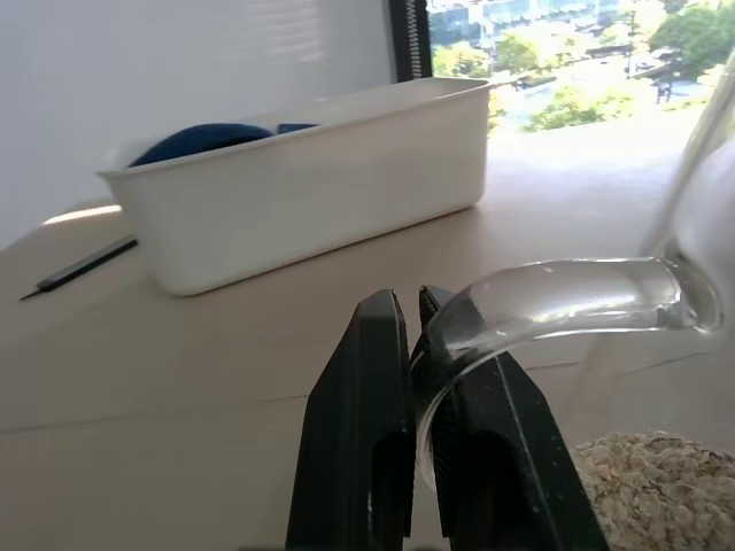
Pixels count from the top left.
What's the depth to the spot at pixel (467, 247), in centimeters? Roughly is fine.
32 centimeters
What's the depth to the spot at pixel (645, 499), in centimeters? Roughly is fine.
12 centimeters
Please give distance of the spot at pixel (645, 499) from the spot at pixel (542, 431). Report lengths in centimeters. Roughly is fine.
9 centimeters
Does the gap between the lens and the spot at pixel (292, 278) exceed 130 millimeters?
Yes
